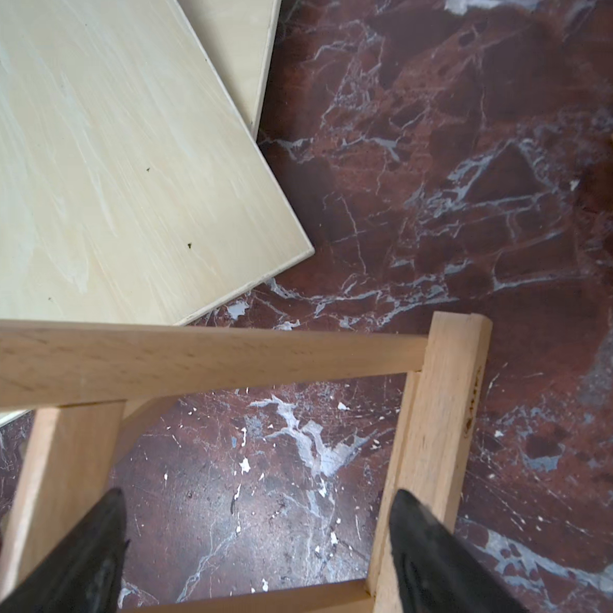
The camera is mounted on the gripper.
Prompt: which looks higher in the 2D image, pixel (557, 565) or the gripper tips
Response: the gripper tips

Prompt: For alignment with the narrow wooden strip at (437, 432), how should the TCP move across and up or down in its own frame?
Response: right: 9.9 centimeters, then down: 5.6 centimeters

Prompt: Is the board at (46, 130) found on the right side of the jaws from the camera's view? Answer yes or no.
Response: no

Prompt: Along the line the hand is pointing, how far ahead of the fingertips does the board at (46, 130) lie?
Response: 24.8 centimeters

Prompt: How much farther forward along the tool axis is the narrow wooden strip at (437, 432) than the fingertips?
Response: 8.0 centimeters

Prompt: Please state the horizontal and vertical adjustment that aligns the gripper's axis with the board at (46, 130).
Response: left: 17.1 centimeters, then up: 8.0 centimeters

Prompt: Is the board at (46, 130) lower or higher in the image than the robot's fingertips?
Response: higher

